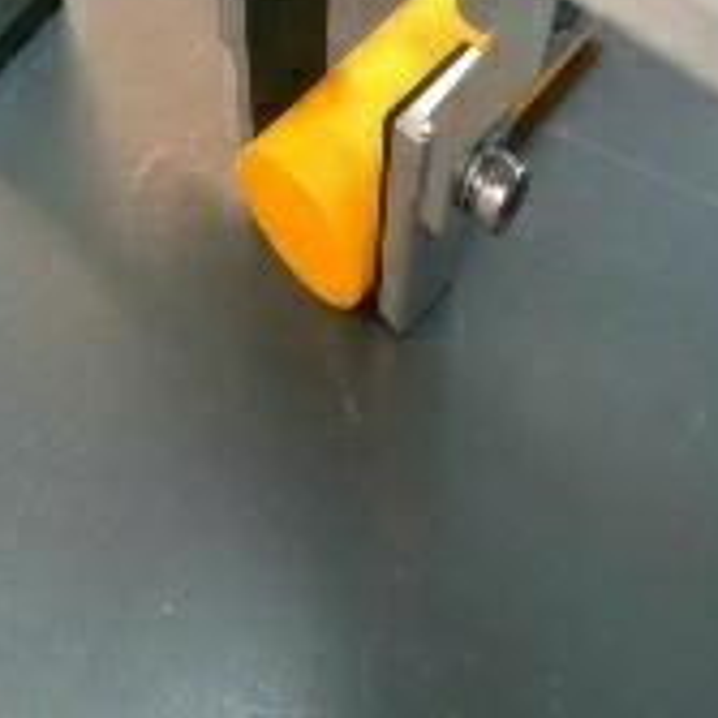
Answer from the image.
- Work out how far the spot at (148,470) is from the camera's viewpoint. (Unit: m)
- ~0.125m
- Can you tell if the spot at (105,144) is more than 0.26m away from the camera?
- no
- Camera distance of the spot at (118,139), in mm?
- ~161mm
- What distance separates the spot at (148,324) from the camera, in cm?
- ~13.9cm
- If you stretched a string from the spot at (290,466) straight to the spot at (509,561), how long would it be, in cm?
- ~4.1cm
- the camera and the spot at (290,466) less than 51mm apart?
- no
